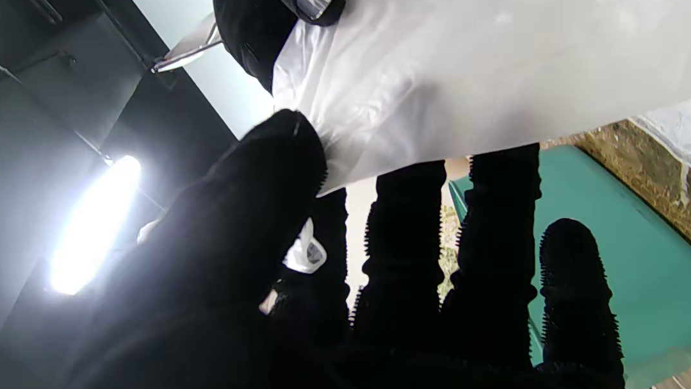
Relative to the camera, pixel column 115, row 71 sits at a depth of 3.11 m.
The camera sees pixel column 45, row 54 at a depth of 2.72 m.
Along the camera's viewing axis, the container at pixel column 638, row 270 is 0.25 m out.
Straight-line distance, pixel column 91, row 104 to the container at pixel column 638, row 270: 3.46 m.
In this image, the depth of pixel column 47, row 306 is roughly 2.24 m.
